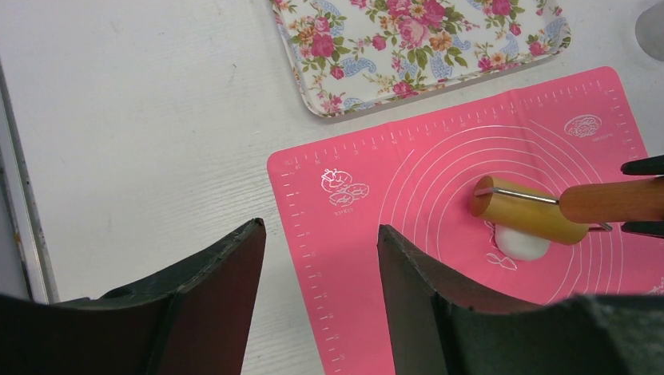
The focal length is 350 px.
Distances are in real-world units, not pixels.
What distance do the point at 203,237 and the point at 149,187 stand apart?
0.216 ft

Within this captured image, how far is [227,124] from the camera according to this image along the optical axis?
32.4 centimetres

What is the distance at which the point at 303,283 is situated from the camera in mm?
315

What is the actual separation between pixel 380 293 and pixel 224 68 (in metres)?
0.260

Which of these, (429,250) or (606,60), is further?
(606,60)

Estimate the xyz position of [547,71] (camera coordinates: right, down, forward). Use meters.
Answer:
(0.235, -0.127, 0.375)

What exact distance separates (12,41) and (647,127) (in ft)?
2.121

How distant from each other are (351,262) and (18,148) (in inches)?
12.34

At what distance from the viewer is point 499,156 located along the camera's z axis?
1.165 feet

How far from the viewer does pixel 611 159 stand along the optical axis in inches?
14.62

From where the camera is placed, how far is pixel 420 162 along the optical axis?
0.344 m

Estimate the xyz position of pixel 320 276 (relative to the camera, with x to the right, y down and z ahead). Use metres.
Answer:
(-0.011, 0.082, 0.318)

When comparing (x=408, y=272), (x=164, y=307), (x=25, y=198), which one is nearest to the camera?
(x=164, y=307)

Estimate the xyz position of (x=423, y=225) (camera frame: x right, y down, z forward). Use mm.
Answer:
(89, 37, 336)

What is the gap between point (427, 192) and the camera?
341mm

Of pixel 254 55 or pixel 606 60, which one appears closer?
pixel 254 55

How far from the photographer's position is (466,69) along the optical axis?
1.182ft

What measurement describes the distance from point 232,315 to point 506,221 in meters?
0.276

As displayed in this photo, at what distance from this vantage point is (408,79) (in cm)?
35.0

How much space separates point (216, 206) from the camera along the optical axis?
1.031 ft

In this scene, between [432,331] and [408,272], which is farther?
[408,272]

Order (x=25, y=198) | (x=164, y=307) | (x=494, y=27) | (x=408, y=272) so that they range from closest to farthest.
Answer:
(x=164, y=307) → (x=408, y=272) → (x=25, y=198) → (x=494, y=27)

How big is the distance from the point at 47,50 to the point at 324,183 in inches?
11.00
